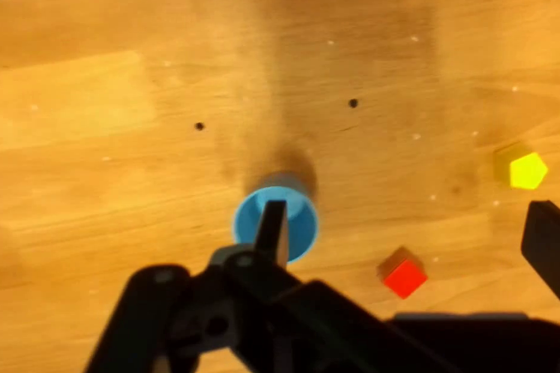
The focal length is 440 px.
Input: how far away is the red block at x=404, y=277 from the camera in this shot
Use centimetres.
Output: roughly 52.6 cm
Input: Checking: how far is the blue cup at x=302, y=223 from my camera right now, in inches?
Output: roughly 18.6 in
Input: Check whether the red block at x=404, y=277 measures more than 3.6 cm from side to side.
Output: yes
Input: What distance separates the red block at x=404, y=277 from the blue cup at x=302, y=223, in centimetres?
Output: roughly 14.7 cm
